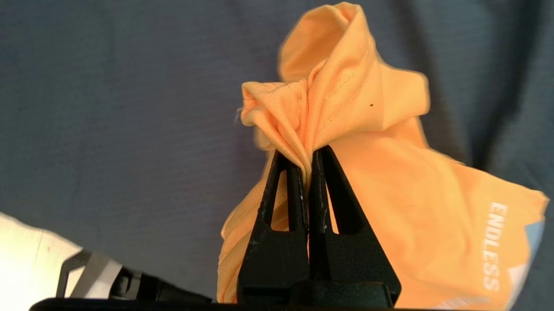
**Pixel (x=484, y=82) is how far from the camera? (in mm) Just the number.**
251

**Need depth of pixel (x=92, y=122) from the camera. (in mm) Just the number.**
257

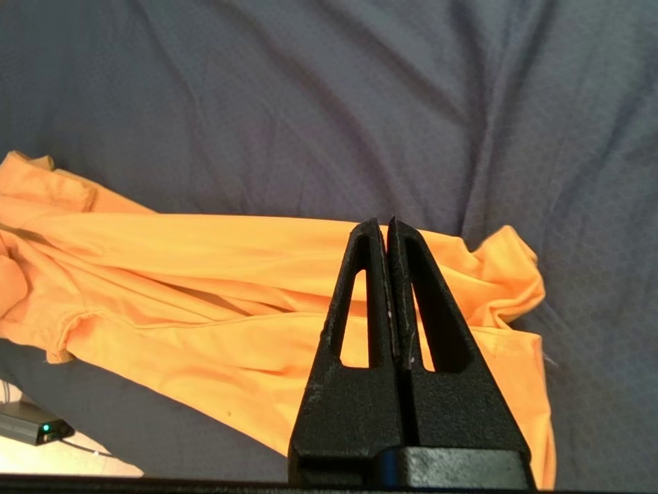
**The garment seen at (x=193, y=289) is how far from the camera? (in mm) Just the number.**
367

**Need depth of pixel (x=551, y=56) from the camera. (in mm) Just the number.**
342

